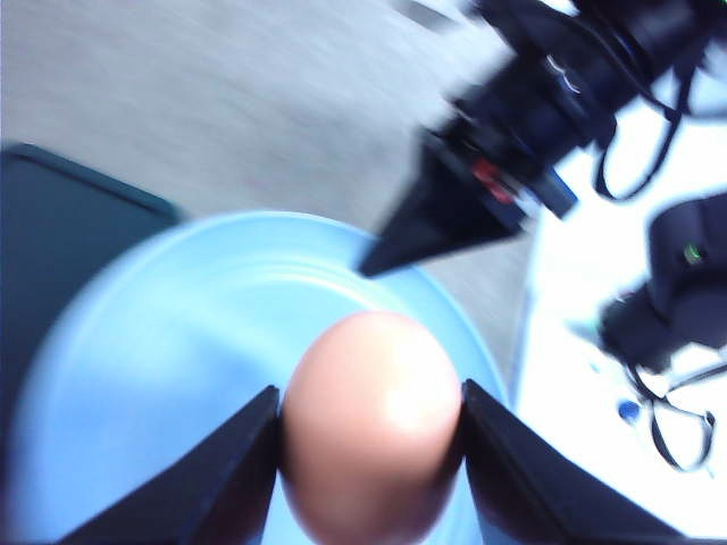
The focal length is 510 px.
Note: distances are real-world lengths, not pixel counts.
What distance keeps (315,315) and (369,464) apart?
0.166 metres

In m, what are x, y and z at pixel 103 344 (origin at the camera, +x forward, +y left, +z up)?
(0.216, 0.114, -0.030)

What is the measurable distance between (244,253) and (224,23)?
39.9 cm

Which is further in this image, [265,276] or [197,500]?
[265,276]

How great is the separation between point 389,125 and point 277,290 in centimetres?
30.9

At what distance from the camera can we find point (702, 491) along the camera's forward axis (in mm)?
366

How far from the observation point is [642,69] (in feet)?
0.793

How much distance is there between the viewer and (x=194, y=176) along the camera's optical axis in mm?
423

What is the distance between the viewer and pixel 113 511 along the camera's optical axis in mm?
73

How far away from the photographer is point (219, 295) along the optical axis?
0.244 meters

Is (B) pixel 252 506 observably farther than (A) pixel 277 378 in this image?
No

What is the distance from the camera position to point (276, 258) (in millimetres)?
258

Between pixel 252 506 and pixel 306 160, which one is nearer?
pixel 252 506

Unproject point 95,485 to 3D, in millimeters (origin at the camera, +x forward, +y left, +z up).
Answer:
(189, 103, -78)

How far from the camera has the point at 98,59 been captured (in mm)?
474

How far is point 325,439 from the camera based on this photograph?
0.325ft

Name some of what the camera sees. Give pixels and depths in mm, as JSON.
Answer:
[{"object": "pinkish egg", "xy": [366, 392], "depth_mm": 101}]

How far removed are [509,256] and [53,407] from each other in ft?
1.167
